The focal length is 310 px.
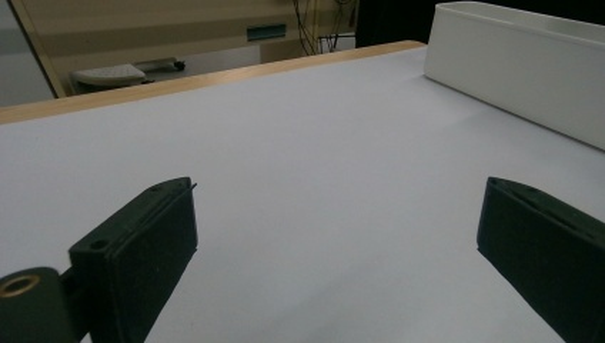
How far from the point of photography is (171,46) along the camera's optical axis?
1.317m

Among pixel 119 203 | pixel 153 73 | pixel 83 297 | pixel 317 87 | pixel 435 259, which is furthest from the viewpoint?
pixel 153 73

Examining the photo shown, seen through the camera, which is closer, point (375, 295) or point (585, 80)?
point (375, 295)

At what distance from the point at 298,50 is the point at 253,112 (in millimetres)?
1494

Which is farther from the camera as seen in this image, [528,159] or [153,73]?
[153,73]

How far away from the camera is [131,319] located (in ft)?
0.212

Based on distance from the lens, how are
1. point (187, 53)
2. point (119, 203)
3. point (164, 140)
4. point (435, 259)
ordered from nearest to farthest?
point (435, 259) → point (119, 203) → point (164, 140) → point (187, 53)

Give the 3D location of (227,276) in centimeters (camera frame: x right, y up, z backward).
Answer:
(-4.5, -6.2, -18.3)

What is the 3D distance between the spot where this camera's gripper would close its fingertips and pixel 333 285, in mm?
91

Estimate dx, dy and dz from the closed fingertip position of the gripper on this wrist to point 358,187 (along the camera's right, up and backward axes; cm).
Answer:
(3.6, -0.6, -13.9)

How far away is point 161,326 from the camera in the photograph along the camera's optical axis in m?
0.158

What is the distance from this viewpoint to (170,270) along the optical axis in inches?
3.14

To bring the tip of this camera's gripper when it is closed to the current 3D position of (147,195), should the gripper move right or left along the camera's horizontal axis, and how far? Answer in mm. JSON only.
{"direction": "left", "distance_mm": 50}

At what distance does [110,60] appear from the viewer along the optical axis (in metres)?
1.221

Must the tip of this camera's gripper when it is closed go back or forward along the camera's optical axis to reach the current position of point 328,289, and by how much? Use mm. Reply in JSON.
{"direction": "forward", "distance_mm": 66}

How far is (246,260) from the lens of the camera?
193 millimetres

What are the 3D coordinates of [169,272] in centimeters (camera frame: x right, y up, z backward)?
(-3.4, -2.6, -7.9)

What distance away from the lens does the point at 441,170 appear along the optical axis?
27.7 cm

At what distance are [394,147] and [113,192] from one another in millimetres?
247

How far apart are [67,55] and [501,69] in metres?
1.382

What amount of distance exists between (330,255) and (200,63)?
7.287ft

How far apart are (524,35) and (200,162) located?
361 mm

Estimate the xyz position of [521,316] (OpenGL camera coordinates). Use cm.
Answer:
(12.2, -8.1, -17.1)

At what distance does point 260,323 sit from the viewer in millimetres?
162

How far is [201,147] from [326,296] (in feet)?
0.592

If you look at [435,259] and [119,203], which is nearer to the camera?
[435,259]

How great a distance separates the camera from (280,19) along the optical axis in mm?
1504
